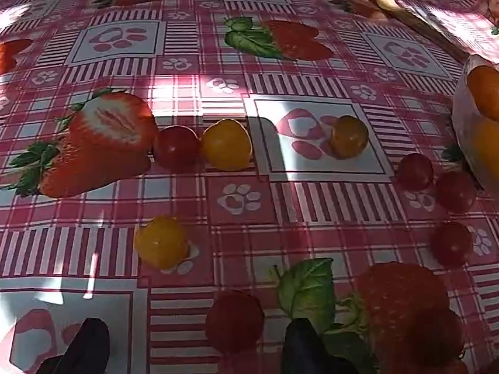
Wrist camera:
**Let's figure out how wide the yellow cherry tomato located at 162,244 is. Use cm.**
2.0 cm

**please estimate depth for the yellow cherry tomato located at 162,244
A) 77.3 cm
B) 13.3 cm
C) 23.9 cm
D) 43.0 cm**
B) 13.3 cm

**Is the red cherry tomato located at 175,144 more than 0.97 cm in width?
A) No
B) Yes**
B) Yes

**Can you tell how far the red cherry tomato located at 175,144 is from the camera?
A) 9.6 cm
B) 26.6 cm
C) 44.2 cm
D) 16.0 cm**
D) 16.0 cm

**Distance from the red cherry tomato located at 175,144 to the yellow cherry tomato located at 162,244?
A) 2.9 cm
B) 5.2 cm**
B) 5.2 cm

